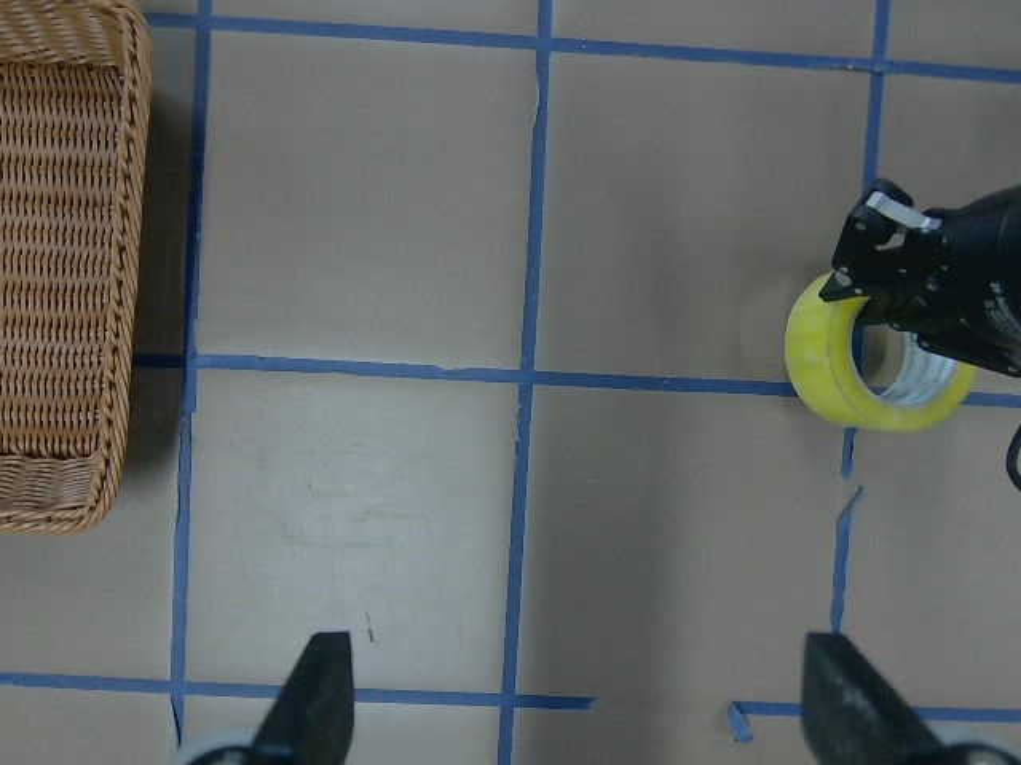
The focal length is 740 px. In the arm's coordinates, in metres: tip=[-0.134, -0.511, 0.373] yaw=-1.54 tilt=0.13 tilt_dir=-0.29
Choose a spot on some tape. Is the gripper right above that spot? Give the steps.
Tape: at (930, 386)
Spot straight below the gripper: (515, 469)
Gap right in the picture ≈ 0.270 m
Gap up in the picture ≈ 0.054 m
Picture right, in the arm's axes = (cos(yaw), sin(yaw)) = (cos(-1.54), sin(-1.54)) = (0.031, -1.000)
Picture up, in the arm's axes = (-sin(yaw), cos(yaw)) = (1.000, 0.031)
Move = gap right × picture right + gap up × picture up = 0.270 × (0.031, -1.000) + 0.054 × (1.000, 0.031) = (0.062, -0.268) m
Target = tip + move = (-0.134, -0.511) + (0.062, -0.268) = (-0.072, -0.779) m
Length of the move = √(0.062² + (-0.268)²) = 0.275 m
Lined up (within 0.02 m)? 0.275 ≥ 0.02, so no
